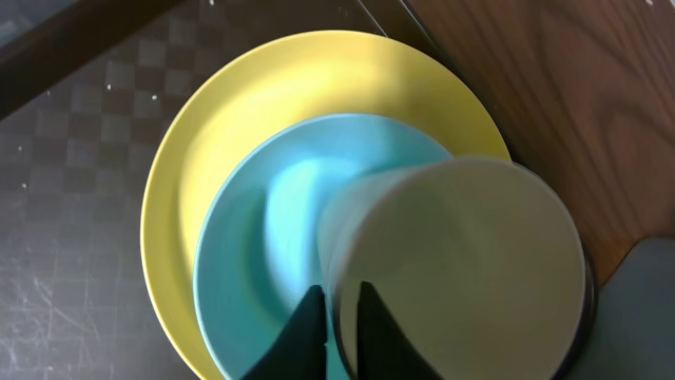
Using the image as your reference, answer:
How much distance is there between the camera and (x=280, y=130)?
0.531ft

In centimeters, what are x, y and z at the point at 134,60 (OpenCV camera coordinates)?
(-9.3, -5.9, 15.8)

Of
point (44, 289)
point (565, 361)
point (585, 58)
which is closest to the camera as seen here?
point (44, 289)

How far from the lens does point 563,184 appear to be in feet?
0.723

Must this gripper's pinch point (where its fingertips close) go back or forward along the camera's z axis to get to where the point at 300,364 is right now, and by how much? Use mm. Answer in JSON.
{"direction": "back", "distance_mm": 39}

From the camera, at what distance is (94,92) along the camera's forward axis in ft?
0.503

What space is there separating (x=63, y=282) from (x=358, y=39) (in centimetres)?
17.2

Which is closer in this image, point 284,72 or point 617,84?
point 284,72

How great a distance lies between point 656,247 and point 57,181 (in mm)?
358

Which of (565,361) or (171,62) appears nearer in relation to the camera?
(171,62)

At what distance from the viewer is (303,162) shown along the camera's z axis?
167 millimetres

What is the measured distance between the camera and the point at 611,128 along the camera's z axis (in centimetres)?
23.2

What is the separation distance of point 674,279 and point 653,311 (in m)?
0.029

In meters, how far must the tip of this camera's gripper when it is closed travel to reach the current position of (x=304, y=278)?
0.079

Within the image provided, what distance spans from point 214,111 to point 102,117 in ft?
0.170

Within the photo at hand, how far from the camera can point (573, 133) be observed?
224mm

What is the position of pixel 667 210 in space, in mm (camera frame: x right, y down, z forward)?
(239, 16, 244)

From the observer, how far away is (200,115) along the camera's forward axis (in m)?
0.149

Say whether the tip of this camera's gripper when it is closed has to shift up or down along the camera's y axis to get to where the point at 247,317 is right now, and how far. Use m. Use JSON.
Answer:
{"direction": "down", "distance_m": 0.024}

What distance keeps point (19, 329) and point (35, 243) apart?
0.120 ft

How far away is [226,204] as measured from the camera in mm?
150

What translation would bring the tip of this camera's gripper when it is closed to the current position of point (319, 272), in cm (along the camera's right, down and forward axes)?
(-0.8, 0.8, 7.8)

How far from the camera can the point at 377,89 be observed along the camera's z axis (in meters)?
0.172

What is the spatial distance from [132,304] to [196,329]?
1.37 inches

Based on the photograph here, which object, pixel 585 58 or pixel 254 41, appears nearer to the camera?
pixel 254 41

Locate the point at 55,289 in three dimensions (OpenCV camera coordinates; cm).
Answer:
(-12.1, 4.4, 14.7)

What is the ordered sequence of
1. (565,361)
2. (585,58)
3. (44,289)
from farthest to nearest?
1. (585,58)
2. (565,361)
3. (44,289)
